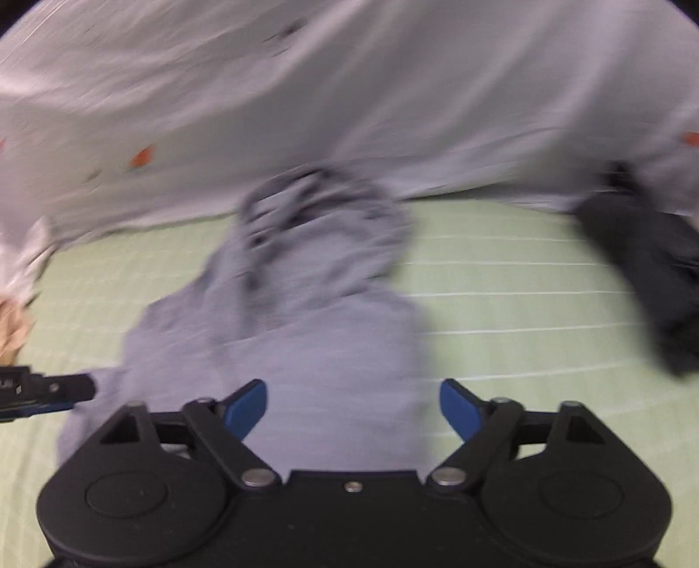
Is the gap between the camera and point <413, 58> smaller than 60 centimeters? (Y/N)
Y
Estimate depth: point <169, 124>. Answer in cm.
Maybe 35.2 centimeters.
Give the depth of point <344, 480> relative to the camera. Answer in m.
0.056 meters, roughly.
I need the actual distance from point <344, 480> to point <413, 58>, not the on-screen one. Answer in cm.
~40.3 centimeters
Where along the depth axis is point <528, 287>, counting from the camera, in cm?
Around 30.6 centimeters.
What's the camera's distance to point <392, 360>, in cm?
I'd say 24.6 centimeters.
